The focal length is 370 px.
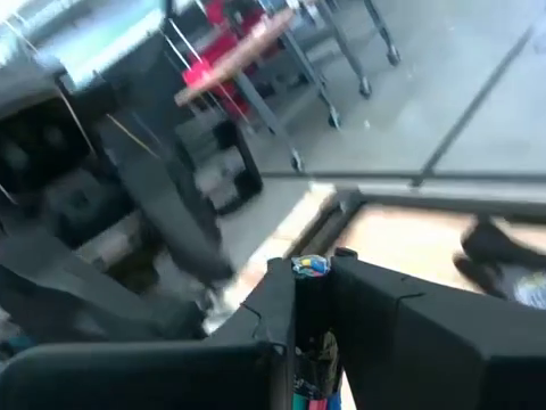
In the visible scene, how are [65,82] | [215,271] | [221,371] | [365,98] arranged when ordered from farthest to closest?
[365,98] → [65,82] → [215,271] → [221,371]

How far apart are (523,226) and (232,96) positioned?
13.765 feet

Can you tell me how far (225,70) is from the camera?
318.2 cm

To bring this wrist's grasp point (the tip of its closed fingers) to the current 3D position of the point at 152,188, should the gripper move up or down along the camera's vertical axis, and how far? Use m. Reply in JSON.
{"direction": "up", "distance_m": 0.027}

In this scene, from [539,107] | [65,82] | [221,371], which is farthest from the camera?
[539,107]

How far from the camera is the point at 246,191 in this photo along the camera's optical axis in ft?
0.754

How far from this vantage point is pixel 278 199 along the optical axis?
10.028 feet

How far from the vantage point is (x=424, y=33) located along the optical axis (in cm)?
381.7

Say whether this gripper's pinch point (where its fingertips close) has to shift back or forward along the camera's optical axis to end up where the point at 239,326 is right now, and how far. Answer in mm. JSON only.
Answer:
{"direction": "back", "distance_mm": 45}

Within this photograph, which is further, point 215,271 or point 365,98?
point 365,98

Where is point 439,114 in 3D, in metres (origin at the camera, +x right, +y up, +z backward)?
(1.139, 0.617, -2.499)

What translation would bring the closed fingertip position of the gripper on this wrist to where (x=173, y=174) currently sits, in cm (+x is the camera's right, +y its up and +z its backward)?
(-5.7, 3.3, -6.1)

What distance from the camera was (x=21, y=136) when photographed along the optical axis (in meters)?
0.167

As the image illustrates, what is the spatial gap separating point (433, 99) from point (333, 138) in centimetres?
89.3

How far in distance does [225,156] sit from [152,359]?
0.185 m

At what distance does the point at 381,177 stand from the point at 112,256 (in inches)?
92.45

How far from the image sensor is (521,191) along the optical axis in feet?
5.193

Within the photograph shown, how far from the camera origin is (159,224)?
0.152 metres

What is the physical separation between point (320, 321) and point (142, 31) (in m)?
5.124

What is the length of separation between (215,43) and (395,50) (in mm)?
1944

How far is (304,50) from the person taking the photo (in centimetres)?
366.6

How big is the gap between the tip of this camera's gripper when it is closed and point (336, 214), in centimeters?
57.8

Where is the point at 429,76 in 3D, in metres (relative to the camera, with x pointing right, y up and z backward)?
(1.294, 1.058, -3.027)

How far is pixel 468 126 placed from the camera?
7.124 feet

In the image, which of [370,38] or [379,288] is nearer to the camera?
[379,288]

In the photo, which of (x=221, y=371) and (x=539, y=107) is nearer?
(x=221, y=371)

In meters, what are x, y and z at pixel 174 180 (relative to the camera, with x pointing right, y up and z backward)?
(-0.045, 0.011, -0.168)
